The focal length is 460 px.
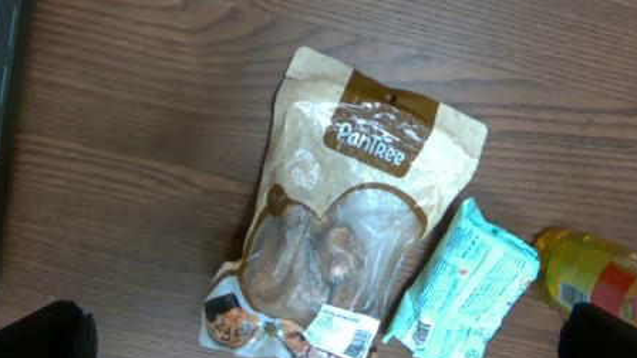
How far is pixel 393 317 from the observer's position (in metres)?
0.373

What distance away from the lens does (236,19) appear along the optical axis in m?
0.332

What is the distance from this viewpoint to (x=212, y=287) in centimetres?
32.6

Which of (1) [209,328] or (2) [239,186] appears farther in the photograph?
(2) [239,186]

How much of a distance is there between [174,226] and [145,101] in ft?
0.312

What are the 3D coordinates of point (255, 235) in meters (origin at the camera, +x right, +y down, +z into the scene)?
(-0.045, 0.039, 0.325)

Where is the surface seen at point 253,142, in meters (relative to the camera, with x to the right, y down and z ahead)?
(-0.049, -0.027, 0.344)

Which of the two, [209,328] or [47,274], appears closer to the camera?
[209,328]

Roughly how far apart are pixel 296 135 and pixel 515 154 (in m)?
0.174

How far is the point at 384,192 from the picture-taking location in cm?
34.2

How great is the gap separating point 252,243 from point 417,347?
0.150 metres

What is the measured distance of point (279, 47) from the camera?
13.27 inches

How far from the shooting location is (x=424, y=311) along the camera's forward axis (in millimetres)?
348

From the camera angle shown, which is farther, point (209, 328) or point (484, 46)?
point (484, 46)

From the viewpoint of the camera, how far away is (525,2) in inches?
13.69

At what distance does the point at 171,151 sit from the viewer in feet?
1.116

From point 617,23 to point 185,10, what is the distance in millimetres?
329

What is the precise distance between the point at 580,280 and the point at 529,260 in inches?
1.41

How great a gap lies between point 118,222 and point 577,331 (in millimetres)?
323

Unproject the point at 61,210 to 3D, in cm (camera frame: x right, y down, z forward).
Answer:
(-19.1, 2.4, 34.0)

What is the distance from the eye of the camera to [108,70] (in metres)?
0.329
